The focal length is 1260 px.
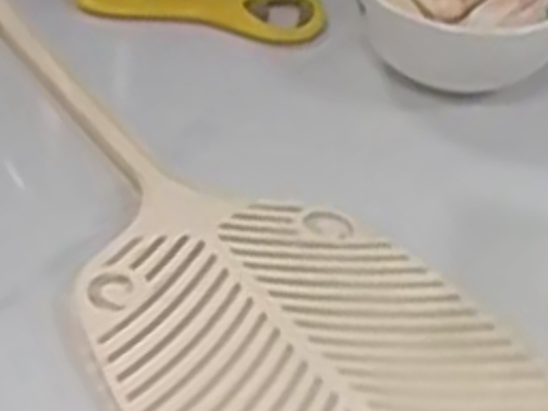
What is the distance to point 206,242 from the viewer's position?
1.625 ft

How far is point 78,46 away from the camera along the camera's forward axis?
0.681 meters

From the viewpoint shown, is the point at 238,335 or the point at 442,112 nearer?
the point at 238,335

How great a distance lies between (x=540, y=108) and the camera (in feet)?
1.978

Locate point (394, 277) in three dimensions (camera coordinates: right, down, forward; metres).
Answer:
(0.046, 0.027, 0.499)

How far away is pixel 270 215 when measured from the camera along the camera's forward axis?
1.684 feet

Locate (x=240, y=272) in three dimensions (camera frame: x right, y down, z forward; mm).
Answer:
(-13, 26, 491)

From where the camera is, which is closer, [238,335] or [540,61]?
[238,335]

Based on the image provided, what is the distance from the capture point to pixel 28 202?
2.654 ft

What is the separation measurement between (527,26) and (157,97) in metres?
0.207

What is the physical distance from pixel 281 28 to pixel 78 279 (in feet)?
0.749

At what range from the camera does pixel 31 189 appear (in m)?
0.801

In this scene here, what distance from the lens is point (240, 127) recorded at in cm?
66.0

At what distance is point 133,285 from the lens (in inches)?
18.70

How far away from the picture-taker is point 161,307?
18.52 inches

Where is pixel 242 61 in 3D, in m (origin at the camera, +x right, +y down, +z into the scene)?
(-0.016, -0.075, 0.654)

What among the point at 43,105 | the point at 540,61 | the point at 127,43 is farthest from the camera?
the point at 43,105

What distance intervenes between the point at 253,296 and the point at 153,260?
0.041m

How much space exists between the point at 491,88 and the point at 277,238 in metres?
0.154

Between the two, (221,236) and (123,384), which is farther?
(221,236)

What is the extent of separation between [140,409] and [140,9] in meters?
0.286

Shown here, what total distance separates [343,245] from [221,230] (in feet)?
0.159

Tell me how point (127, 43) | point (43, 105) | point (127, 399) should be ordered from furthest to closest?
1. point (43, 105)
2. point (127, 43)
3. point (127, 399)
